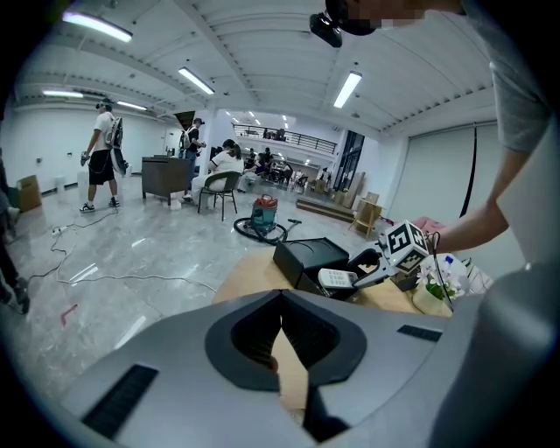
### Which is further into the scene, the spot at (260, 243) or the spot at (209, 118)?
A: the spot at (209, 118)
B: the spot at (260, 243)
A: the spot at (209, 118)

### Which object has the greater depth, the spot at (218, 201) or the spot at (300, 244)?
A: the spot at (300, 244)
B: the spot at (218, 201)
B: the spot at (218, 201)

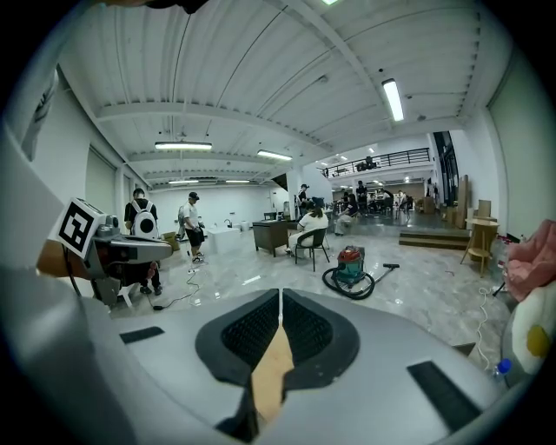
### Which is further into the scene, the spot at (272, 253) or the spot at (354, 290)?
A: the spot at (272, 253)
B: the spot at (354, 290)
A: the spot at (272, 253)

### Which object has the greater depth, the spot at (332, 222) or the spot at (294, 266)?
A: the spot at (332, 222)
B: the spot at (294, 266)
A: the spot at (332, 222)

